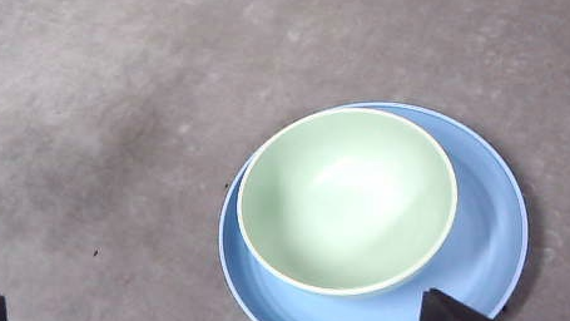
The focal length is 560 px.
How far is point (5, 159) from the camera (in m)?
0.573
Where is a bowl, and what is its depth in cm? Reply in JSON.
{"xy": [347, 198], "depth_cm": 42.5}
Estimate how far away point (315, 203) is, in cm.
42.9
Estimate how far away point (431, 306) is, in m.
0.117
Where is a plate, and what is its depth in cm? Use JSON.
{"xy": [496, 240], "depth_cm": 36.8}
